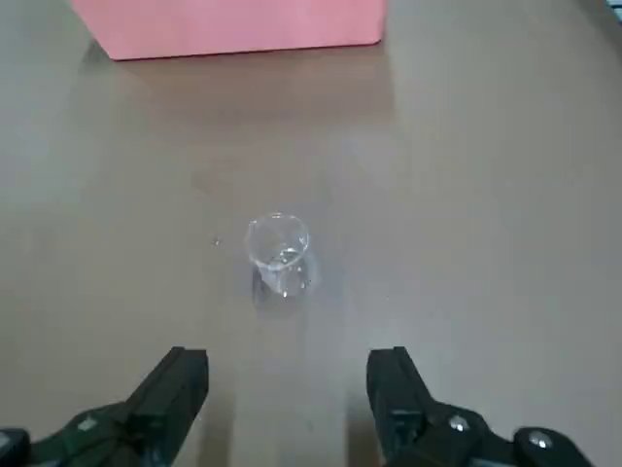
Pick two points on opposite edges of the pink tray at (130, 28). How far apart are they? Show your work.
Actual size: about 29.5 cm
Edges: (89, 29), (382, 29)
Size in the image = 382 - 89 = 293 px
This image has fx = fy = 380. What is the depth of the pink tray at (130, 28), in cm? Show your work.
Distance from the camera = focal length * actual size / size in the image = 380 * 29.5 / 293 = 38.3 cm
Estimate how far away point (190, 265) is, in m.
0.276
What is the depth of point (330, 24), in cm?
37.0
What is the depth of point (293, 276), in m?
0.265
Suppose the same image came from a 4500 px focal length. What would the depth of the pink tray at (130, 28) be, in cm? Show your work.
Distance from the camera = focal length * actual size / size in the image = 4500 * 29.5 / 293 = 453.1 cm
